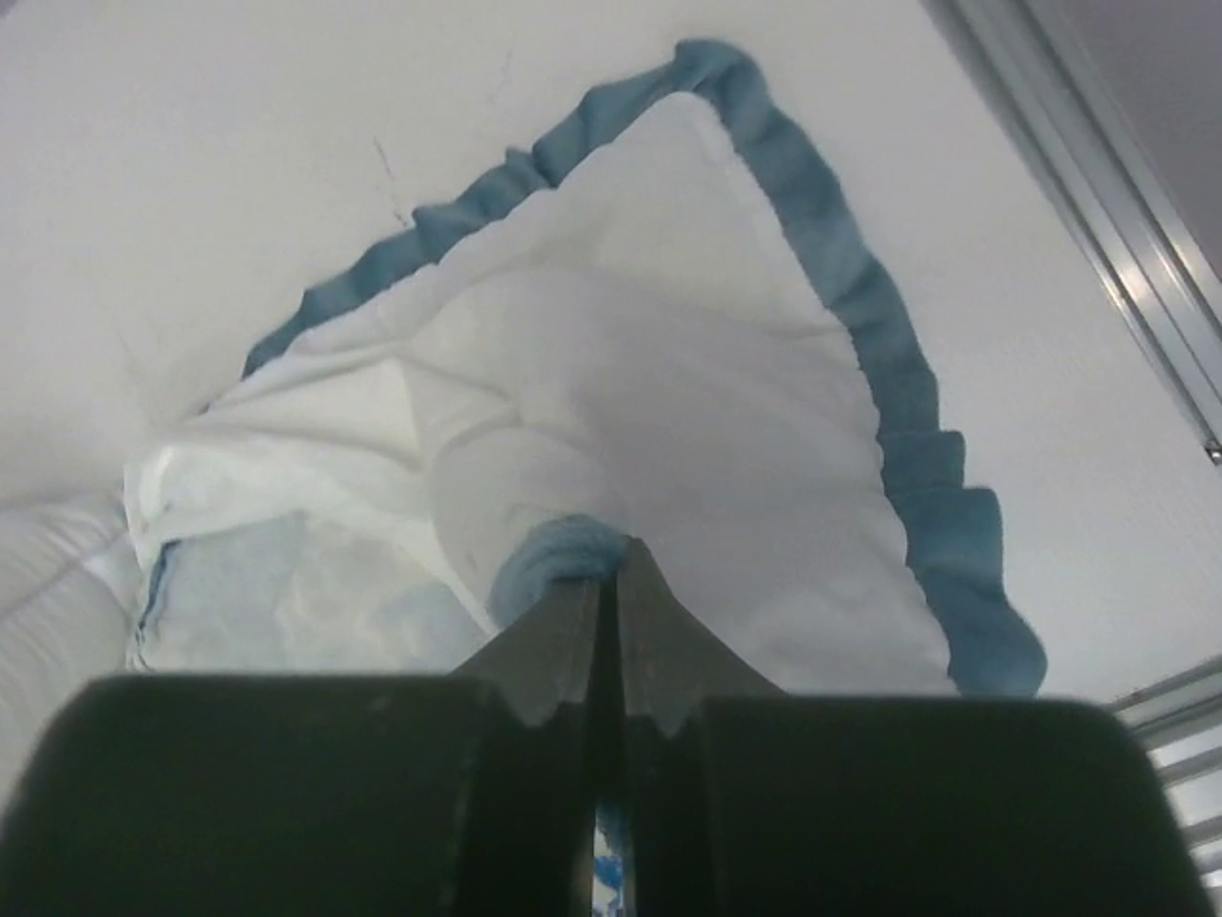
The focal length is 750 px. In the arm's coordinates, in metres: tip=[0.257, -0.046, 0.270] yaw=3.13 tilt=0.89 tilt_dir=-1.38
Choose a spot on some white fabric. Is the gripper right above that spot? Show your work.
White fabric: at (69, 577)
Going straight down, the gripper lands at: (728, 495)
Offset right in the picture ~ -0.381 m
Offset up in the picture ~ -0.051 m
Picture right, in the arm's axes = (cos(yaw), sin(yaw)) = (cos(3.13), sin(3.13)) = (-1.000, 0.012)
Picture up, in the arm's axes = (-sin(yaw), cos(yaw)) = (-0.012, -1.000)
Move = offset right * picture right + offset up * picture up = -0.381 * (-1.000, 0.012) + (-0.051) * (-0.012, -1.000) = (0.382, 0.046) m
New position = tip + move = (0.257, -0.046) + (0.382, 0.046) = (0.639, 0.000) m
Distance to move = sqrt(0.382**2 + 0.046**2) = 0.385 m
Lined up (within 0.02 m)? 0.385 >= 0.02, so no
